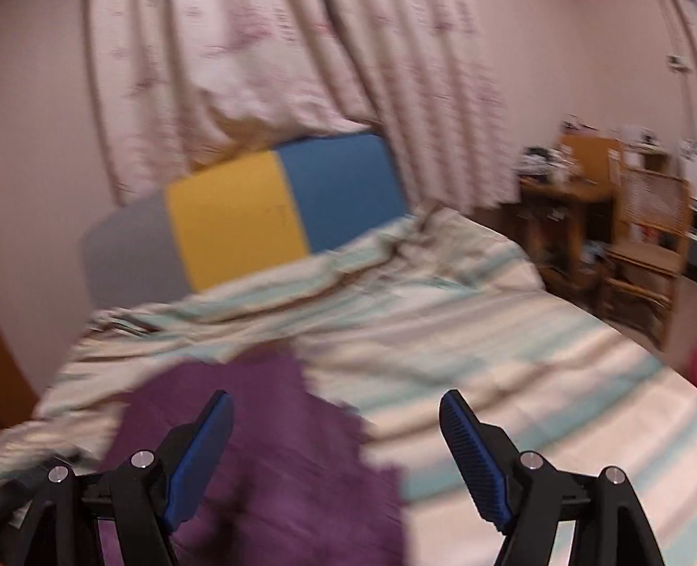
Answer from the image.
[request] Is point x=522, y=286 less than 1 m from the camera? Yes or no?
[reply] Yes
[request] what depth is the bedcover seen at x=519, y=350 at
Use a full sentence.
[reply] The camera is separated from the bedcover seen at x=519, y=350 by 0.371 m.
[request] Please tell me the depth of point x=341, y=258 as seen from the camera. Use a full sentence.
[reply] Looking through the camera, point x=341, y=258 is about 0.990 m away.
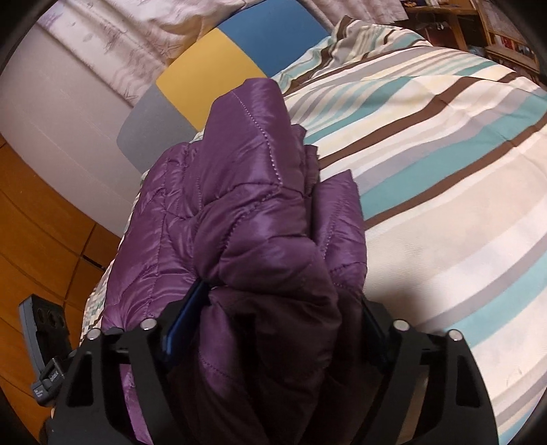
[request] Is point x=277, y=337 less than 0.043 m from the camera? Yes or no?
[reply] No
[request] what depth is the jacket seen at x=259, y=212 at
Use a full sentence.
[reply] The camera is separated from the jacket seen at x=259, y=212 by 0.084 m.
[request] Please tell me the depth of the headboard seen at x=218, y=68 as seen from the camera. Use a full sentence.
[reply] Looking through the camera, the headboard seen at x=218, y=68 is about 0.674 m away.
